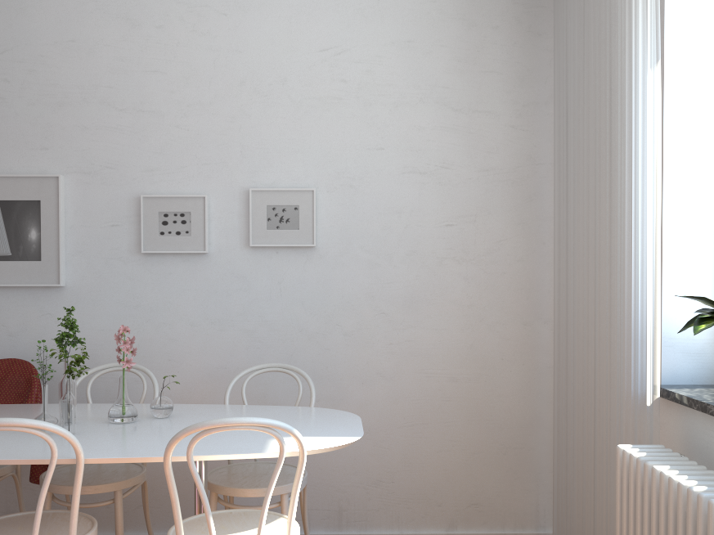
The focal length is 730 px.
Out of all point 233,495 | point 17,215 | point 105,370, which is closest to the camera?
point 233,495

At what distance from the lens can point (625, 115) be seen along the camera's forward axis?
2538mm

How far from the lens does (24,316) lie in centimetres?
343

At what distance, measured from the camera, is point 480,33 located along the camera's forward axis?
3514mm

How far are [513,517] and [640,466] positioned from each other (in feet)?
5.19

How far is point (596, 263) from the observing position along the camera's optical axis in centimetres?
279

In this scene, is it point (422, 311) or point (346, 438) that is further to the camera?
point (422, 311)

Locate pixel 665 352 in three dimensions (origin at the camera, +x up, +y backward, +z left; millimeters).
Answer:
(-280, -2406, -1017)

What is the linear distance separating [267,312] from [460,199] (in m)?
1.07

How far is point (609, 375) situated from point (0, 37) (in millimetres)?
3104

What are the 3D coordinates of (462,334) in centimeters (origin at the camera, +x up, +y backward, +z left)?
(-32, -349, -51)

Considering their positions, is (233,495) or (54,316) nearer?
(233,495)

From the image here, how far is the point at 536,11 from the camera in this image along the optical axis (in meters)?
3.53

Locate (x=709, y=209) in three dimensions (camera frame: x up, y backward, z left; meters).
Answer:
(0.19, -2.42, -1.16)

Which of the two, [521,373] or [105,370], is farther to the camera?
[521,373]

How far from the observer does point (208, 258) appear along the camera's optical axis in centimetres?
346

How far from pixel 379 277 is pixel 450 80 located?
1.00 m

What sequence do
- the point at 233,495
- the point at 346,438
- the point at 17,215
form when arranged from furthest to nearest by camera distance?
the point at 17,215 > the point at 233,495 > the point at 346,438

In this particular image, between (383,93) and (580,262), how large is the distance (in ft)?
4.07

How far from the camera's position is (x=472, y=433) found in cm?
348

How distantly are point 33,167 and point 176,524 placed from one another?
214cm

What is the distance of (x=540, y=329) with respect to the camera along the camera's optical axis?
11.5 feet

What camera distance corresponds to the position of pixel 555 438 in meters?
3.28
